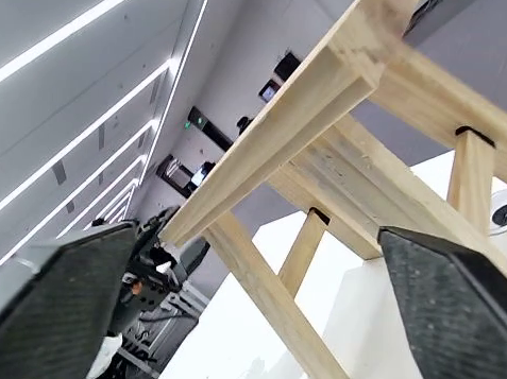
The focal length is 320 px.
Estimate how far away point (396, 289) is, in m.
0.09
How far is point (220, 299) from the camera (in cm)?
78.4
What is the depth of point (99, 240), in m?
0.08
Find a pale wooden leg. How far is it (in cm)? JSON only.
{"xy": [225, 235], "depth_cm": 28.9}
